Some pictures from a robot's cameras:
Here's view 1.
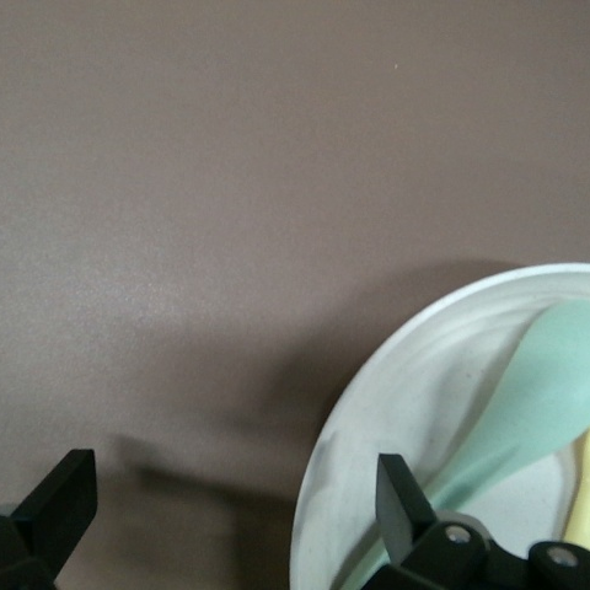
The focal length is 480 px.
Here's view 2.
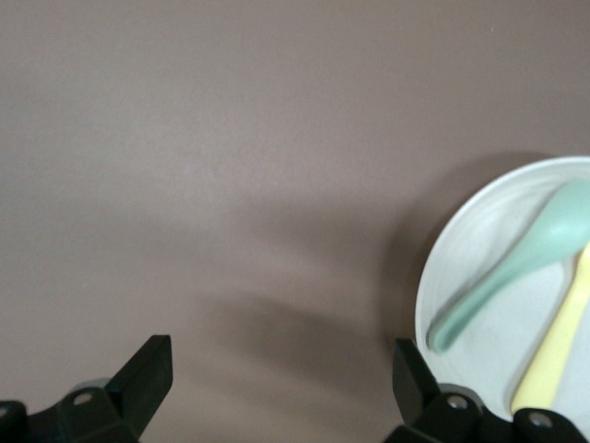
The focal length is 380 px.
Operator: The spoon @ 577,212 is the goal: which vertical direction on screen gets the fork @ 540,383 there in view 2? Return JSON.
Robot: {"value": "up"}
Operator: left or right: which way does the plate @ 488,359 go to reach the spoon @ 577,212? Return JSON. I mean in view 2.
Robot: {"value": "right"}
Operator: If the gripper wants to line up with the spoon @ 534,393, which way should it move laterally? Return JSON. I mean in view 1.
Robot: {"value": "right"}
